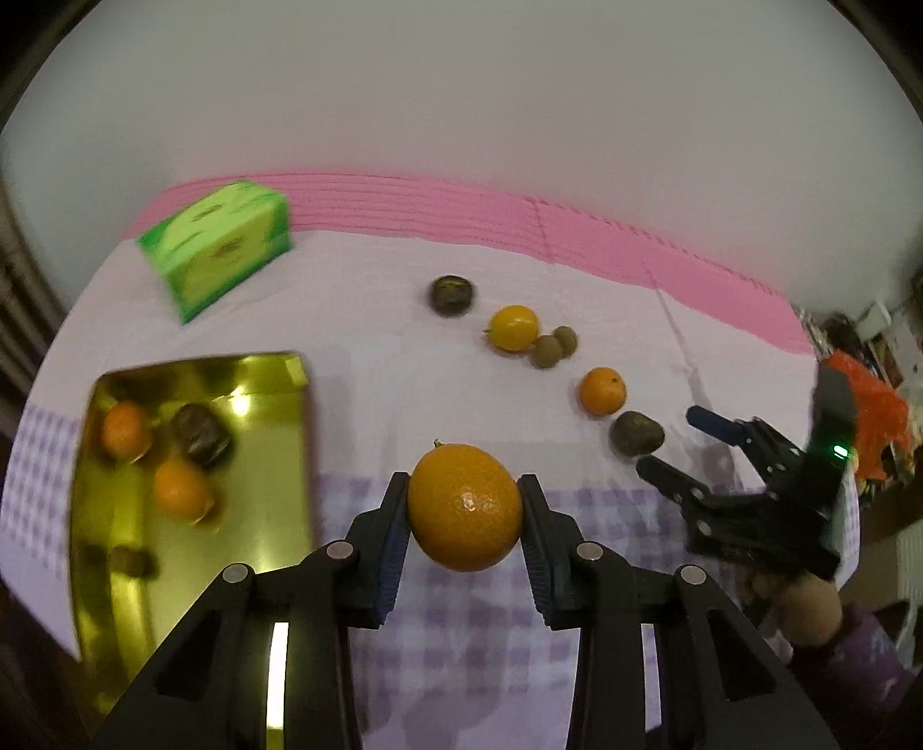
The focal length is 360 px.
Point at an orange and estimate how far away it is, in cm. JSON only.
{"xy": [462, 498], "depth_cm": 9.3}
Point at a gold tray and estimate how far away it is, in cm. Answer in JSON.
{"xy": [258, 524], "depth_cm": 18.1}
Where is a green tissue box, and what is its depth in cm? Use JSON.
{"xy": [222, 238], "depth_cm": 22.4}
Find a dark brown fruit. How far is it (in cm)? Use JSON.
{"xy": [636, 433], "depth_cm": 24.2}
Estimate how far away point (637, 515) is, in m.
0.234
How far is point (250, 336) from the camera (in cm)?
24.7
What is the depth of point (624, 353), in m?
0.317
